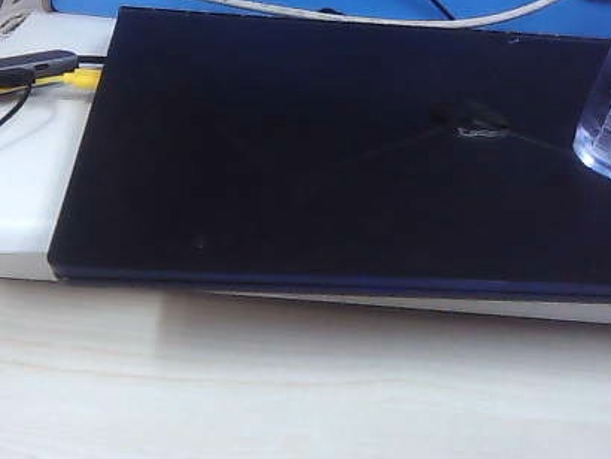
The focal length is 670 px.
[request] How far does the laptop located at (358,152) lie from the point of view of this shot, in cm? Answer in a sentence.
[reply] In this image, the depth of the laptop located at (358,152) is roughly 30.5 cm.
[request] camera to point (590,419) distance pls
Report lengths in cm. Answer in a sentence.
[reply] In this image, the depth of point (590,419) is roughly 30.7 cm.
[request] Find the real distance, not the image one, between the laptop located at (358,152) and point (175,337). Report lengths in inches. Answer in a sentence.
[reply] distance from the laptop located at (358,152) to point (175,337) is roughly 4.8 in
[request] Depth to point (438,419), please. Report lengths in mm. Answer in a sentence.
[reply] Measured from the camera, point (438,419) is 297 mm away.
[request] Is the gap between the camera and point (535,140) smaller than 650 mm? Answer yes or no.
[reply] Yes
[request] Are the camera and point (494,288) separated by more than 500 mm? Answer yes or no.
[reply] No
